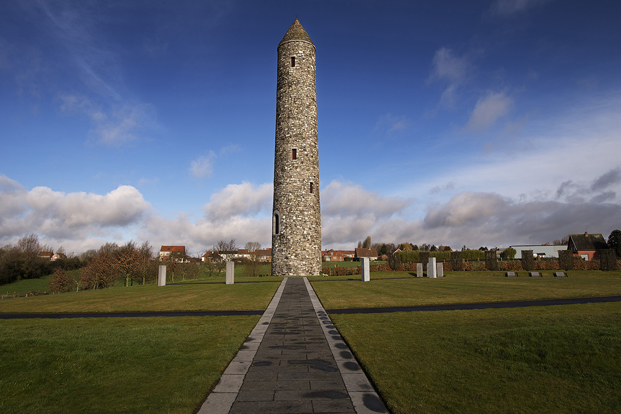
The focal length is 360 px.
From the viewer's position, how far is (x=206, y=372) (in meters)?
5.73

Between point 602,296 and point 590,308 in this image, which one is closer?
point 590,308

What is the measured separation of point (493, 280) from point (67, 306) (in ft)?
78.4

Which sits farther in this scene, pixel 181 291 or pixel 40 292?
pixel 40 292

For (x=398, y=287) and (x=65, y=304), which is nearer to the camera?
(x=65, y=304)

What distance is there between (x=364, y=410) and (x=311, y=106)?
1135 inches

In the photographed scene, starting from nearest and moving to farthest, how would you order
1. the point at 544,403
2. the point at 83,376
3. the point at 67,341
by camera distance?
1. the point at 544,403
2. the point at 83,376
3. the point at 67,341

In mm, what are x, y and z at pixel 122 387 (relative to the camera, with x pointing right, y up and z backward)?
(-2750, -2634, -5163)

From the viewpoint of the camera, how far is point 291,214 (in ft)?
97.0

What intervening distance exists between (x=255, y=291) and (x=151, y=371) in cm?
1263

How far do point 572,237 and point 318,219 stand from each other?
69464mm

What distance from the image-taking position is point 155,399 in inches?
183

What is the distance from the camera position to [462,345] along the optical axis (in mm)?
7382

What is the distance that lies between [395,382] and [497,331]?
4.15m

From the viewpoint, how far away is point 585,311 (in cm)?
1122

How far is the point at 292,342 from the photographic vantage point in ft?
25.7

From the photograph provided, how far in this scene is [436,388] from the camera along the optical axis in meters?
5.02

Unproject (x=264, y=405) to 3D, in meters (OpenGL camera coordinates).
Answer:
(-0.58, -2.47, -4.46)

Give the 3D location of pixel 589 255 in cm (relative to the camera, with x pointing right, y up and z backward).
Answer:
(5334, -928, -7033)

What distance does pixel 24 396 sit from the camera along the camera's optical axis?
5.00 meters

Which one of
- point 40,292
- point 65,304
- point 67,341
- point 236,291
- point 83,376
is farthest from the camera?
point 40,292

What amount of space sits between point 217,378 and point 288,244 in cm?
2415

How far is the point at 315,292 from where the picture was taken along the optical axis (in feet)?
59.6
